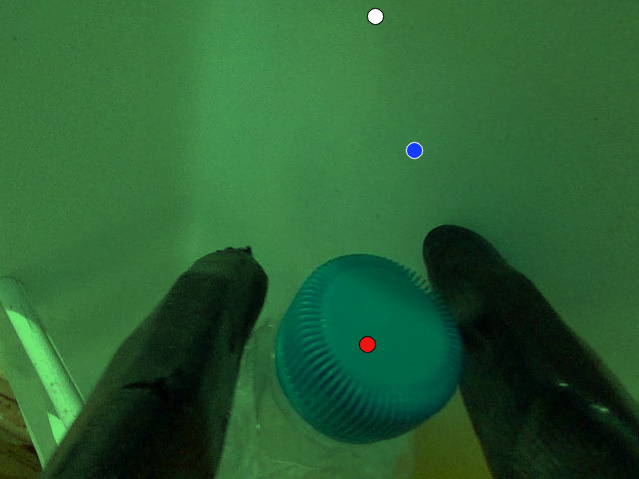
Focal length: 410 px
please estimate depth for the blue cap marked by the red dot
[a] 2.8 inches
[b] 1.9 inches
[a] 2.8 inches
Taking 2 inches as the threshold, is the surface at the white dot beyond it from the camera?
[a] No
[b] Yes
[b] Yes
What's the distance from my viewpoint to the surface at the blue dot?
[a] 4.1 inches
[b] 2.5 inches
[a] 4.1 inches
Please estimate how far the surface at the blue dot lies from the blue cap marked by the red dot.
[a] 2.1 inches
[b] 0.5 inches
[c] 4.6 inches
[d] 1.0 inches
[a] 2.1 inches
